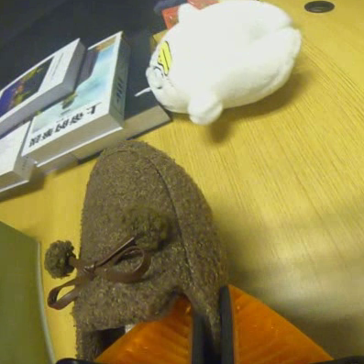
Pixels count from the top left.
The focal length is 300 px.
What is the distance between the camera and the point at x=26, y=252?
approx. 14 inches
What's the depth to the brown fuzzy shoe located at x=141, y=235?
approx. 5 inches
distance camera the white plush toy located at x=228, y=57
approx. 11 inches
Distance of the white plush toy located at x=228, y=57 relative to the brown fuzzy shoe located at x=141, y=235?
approx. 9 inches
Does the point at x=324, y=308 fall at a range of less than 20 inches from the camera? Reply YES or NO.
YES
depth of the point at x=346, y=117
approx. 11 inches
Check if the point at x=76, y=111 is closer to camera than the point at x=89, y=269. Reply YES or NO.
NO
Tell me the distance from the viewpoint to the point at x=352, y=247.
approx. 9 inches
